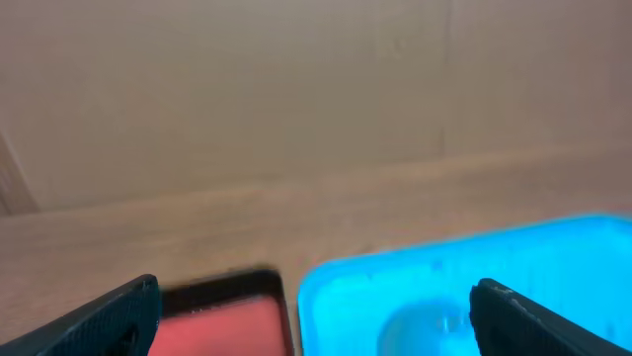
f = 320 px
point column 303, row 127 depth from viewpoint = 0.607 m.
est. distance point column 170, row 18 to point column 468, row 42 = 0.515 m.
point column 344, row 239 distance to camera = 0.438 m.
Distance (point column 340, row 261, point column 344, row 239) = 0.045 m.
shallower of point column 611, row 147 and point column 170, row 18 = Point column 170, row 18.
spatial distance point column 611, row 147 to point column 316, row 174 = 0.566 m.
